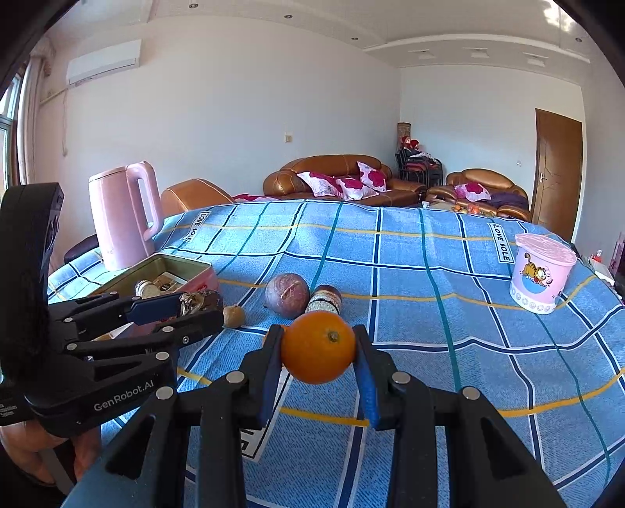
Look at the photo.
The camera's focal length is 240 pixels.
The distance between the camera and the small brown fruit at (233, 315) comes out to 23.4 cm.
The distance from the camera to the spot at pixel (178, 236) exceeds that to the spot at pixel (474, 383) by 33.9 cm.
In camera coordinates, the spot at pixel (328, 99) has a depth of 268.6 cm.
From where the picture was taken, the spot at pixel (415, 151) is about 337.3 cm away.
Measured point to point, the spot at pixel (328, 99) and the small brown fruit at (233, 315) are 341.4 cm apart.
Taking the spot at pixel (125, 351) as the reference, the spot at pixel (291, 110) is farther away by 235.0 cm.
The distance from the camera to the spot at pixel (154, 308) is 15.0 cm.
